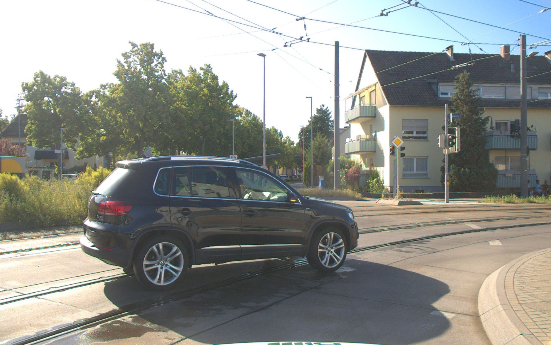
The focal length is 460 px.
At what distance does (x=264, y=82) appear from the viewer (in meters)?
29.8

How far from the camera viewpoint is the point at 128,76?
44477mm

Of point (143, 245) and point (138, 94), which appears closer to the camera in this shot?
point (143, 245)

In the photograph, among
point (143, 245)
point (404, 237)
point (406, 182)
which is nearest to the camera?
point (143, 245)

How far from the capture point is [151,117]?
139 feet

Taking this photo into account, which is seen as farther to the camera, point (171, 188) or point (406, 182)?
point (406, 182)

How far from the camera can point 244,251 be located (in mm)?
6414

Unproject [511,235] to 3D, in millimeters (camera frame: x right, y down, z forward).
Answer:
(5596, 1503, 11196)

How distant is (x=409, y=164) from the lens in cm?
3595

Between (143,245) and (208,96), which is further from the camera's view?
(208,96)

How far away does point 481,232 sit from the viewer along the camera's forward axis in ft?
38.1

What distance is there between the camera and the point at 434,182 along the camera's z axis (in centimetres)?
3592

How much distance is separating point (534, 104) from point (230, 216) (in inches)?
1460

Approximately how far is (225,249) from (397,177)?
30.8m

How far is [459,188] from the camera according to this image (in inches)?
1263

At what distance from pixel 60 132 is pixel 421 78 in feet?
111

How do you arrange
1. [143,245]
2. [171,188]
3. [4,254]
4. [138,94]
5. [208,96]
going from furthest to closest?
1. [208,96]
2. [138,94]
3. [4,254]
4. [171,188]
5. [143,245]

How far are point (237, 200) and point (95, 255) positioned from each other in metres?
1.92

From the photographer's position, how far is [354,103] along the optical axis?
148 feet

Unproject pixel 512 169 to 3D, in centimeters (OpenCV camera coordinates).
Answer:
(1770, 1, 3526)

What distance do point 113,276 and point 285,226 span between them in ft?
8.00

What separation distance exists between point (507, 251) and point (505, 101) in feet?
103

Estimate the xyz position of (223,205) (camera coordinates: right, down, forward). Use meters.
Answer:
(-0.79, 0.48, 6.40)
